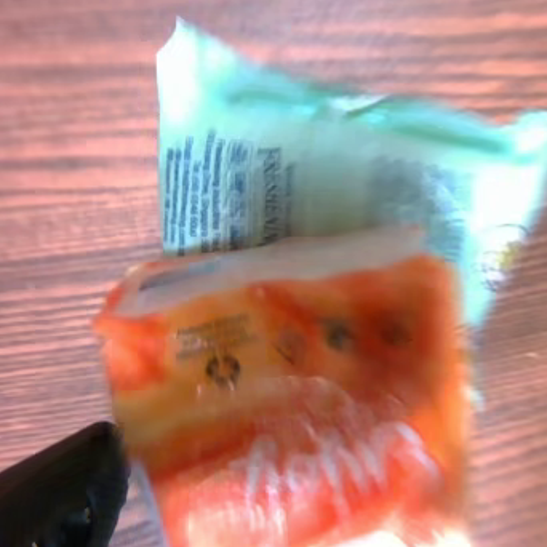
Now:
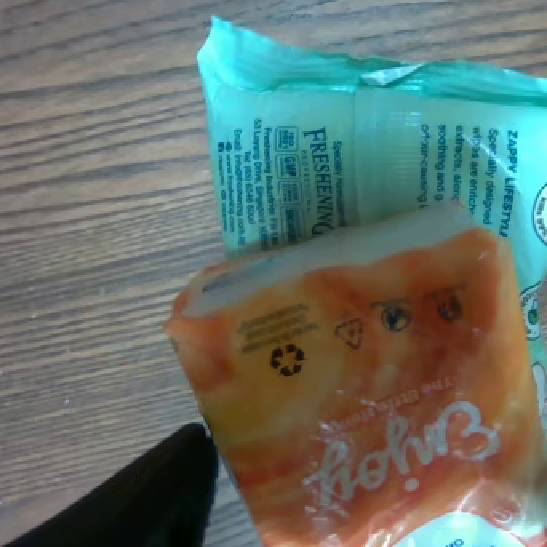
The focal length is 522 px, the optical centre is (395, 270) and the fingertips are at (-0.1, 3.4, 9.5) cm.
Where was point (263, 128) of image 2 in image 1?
[216, 139]
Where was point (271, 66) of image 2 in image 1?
[232, 79]
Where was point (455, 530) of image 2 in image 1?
out of view
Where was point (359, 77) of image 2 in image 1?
[321, 101]
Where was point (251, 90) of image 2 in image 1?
[209, 100]
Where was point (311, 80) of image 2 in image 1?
[271, 98]
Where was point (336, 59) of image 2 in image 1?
[300, 81]
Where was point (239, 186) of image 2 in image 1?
[184, 196]
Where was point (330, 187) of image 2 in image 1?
[278, 209]
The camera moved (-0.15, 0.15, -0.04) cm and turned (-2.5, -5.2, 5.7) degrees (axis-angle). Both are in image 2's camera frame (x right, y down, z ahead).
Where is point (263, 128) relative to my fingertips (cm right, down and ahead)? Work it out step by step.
Match in image 1: (216, 139)
Lens distortion: small
Corrected for the turn = (216, 139) rotated by (2.5, 5.2, -5.7) degrees = (253, 134)
Disparity in x = 253 - 263 = -10 px
Pixels from centre = 253 - 395 = -142 px
Depth = (focal length * move right - pixels from centre * move ahead) / disparity = (522 * (-0.15) - (-142) * (-0.04)) / (-10) = (-78.3 - 5.68) / (-10) = -83.98 / (-10) = 8.4 cm
Right of the camera = (x - centre x) * depth / focal length = (263 - 395) * 8.4 / 522 = -2.1 cm
Down from the camera = (y - centre y) * depth / focal length = (128 - 270) * 8.4 / 522 = -2.3 cm
Offset = (right, down, depth) - fingertips = (-2.1, -2.3, 8.4) - (-0.1, 3.4, 9.5) = (-2.0, -5.7, -1.1) cm
If I closed now, would that point be between the fingertips? no
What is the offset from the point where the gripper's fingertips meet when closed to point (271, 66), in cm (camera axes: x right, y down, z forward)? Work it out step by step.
Match in image 1: (232, 79)
Lens distortion: small
Corrected for the turn = (232, 79) rotated by (2.5, 5.2, -5.7) degrees = (262, 73)
Disparity in x = 262 - 271 = -9 px, too small to triangulate
Depth by eye ≈ 9.5 cm
Right of the camera = (x - centre x) * depth / focal length = (271 - 395) * 9.5 / 522 = -2.3 cm
Down from the camera = (y - centre y) * depth / focal length = (66 - 270) * 9.5 / 522 = -3.7 cm
Offset = (right, down, depth) - fingertips = (-2.3, -3.7, 9.5) - (-0.1, 3.4, 9.5) = (-2.2, -7.1, 0.0) cm
If I closed now, would that point be between the fingertips? no
